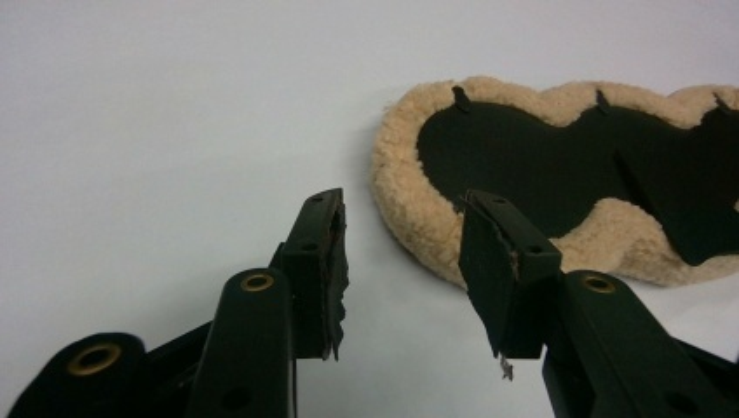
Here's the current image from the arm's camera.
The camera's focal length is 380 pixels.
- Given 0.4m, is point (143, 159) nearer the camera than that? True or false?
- True.
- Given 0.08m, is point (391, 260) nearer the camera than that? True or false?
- False.
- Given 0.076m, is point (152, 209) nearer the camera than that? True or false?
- False.
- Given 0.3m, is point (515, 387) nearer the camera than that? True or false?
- True.
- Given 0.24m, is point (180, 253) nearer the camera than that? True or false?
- True.
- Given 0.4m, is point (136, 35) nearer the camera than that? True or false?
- True.
